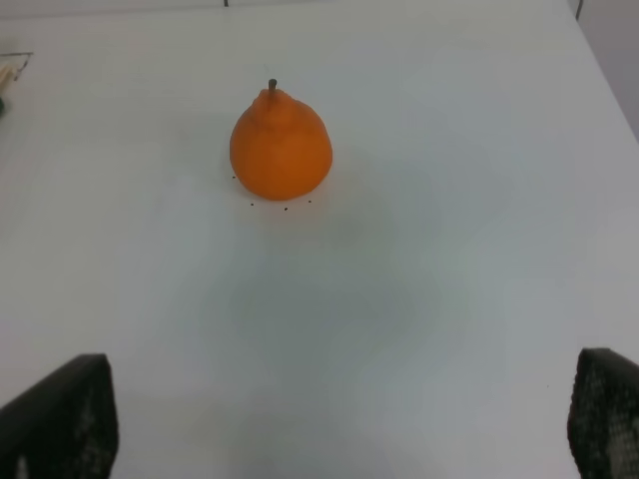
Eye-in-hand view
Question: How far does the spot at pixel (370, 26) lie from the point of view of this shot?
Answer: Approximately 67.2 cm.

Question: How far does the spot at pixel (369, 374) lie from the point of view of this shot?
Answer: Approximately 39.4 cm.

Question: How far does the spot at pixel (20, 368) lie from the point of view of this shot?
Answer: Approximately 40.6 cm.

Question: How far does the spot at pixel (593, 36) lie from the point of view of this shot?
Answer: Approximately 76.6 cm.

Question: How far does the spot at pixel (279, 299) lie from the point of view of this shot?
Answer: Approximately 43.6 cm.

Question: How far does the spot at pixel (148, 78) lie from the point of view of this shot?
Answer: Approximately 61.7 cm.

Question: Estimate the camera's range to the spot at pixel (128, 64).
Answer: It's 63.4 cm away.

